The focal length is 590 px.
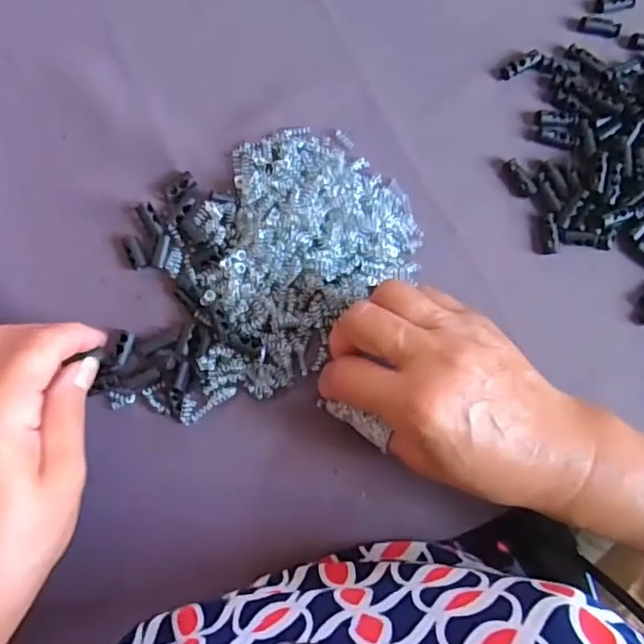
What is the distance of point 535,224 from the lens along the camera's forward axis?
0.355m

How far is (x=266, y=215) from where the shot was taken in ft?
1.041

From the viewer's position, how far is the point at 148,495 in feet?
1.031

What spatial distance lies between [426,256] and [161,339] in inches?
6.23

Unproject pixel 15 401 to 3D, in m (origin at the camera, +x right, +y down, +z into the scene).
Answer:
(-0.122, 0.032, 0.232)

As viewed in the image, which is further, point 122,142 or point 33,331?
point 122,142

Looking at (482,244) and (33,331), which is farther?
(482,244)

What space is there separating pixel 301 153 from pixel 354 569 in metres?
0.222

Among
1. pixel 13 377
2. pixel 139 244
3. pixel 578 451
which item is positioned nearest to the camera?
pixel 13 377

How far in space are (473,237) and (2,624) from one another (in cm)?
30.0

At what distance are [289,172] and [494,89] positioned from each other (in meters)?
0.140

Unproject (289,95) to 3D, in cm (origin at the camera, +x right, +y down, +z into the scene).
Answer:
(-1.9, -13.1, 33.7)

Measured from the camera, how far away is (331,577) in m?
0.292

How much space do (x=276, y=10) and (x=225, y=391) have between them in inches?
8.69

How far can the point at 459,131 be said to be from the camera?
0.355 metres

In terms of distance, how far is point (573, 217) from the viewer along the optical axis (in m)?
0.353

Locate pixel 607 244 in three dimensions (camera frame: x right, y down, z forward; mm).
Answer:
(172, -47, 359)

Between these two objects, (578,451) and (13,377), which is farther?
(578,451)

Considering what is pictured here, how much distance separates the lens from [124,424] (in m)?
0.313

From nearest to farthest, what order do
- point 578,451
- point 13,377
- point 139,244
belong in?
point 13,377 → point 578,451 → point 139,244

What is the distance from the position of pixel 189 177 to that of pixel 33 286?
10.2 centimetres

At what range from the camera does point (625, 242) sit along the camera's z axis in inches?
14.20

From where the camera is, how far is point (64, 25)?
0.324 meters
